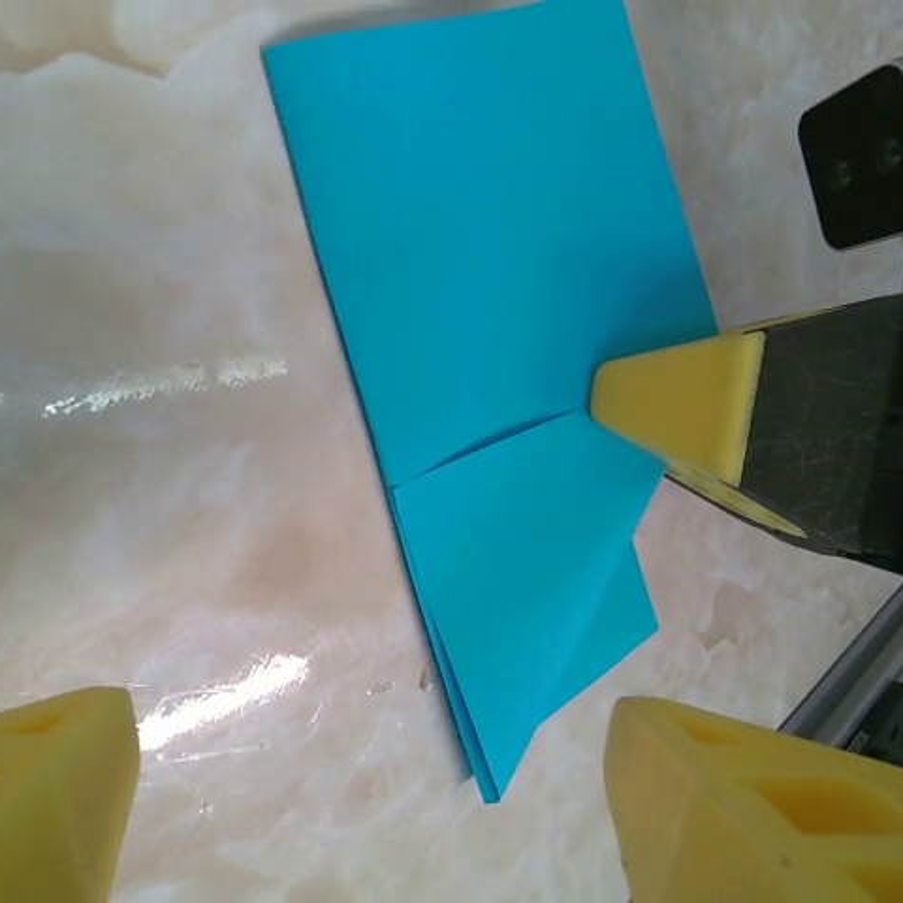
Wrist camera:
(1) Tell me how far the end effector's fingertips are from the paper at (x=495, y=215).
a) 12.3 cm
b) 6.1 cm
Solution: a
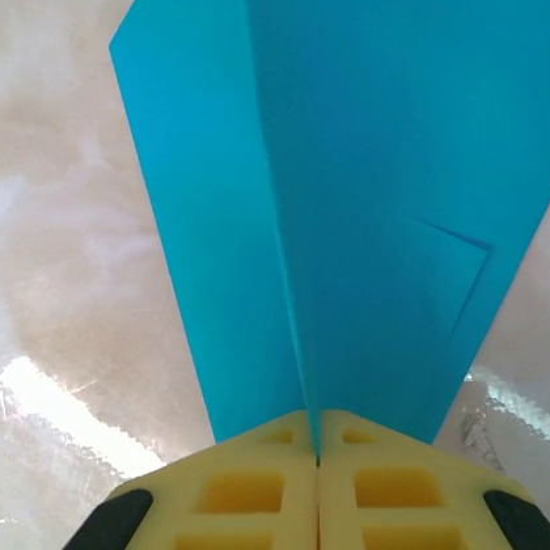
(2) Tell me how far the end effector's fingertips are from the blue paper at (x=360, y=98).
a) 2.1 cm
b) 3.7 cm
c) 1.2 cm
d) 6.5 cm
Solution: d
